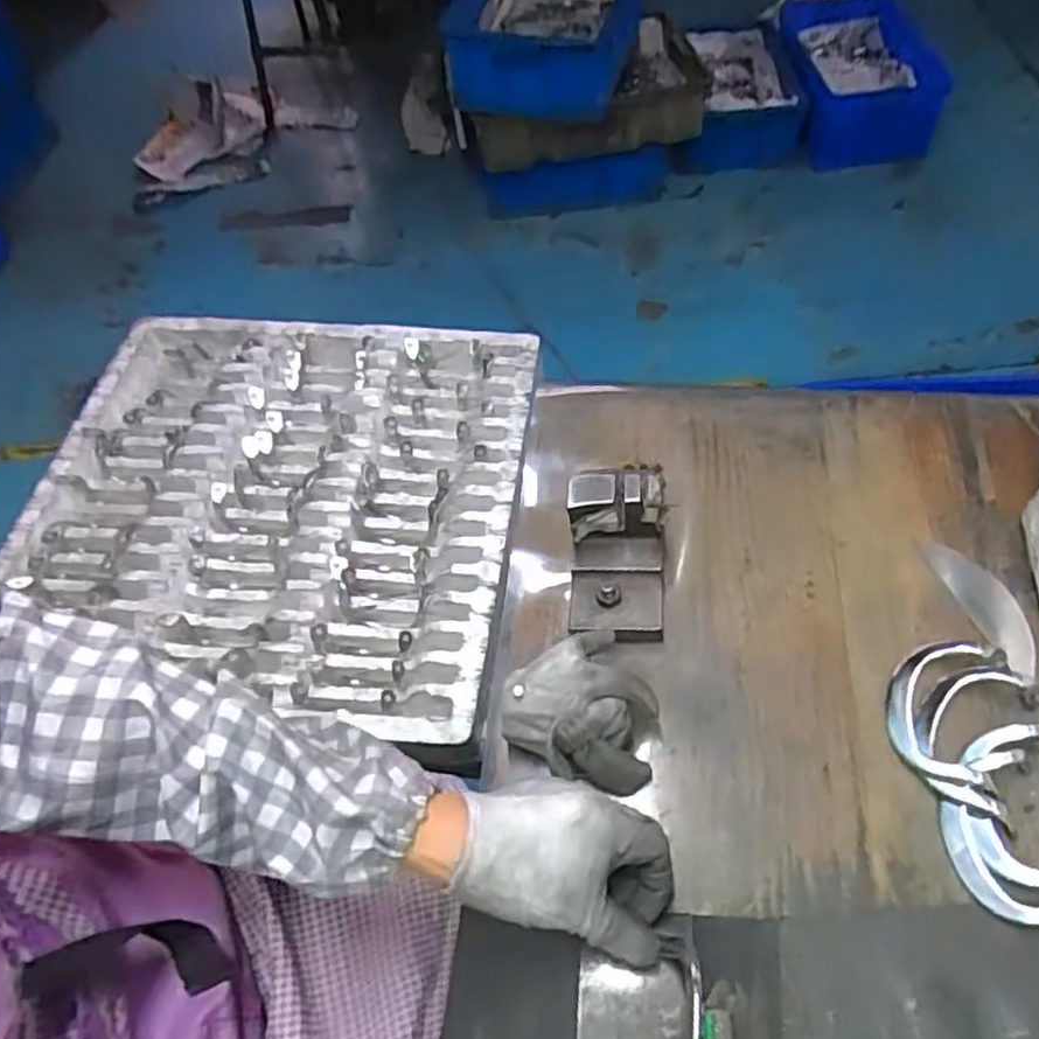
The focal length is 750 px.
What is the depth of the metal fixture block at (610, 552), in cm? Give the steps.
Edges: (619, 467), (617, 639)
Actual size ≈ 11.4 cm
Size in pixels = sqrt((619 - 617)^2 + (639 - 467)^2) = 172 px
Distance from the camera = focal length * actual size / size in pixels = 750 * 11.4 / 172 = 49.7 cm
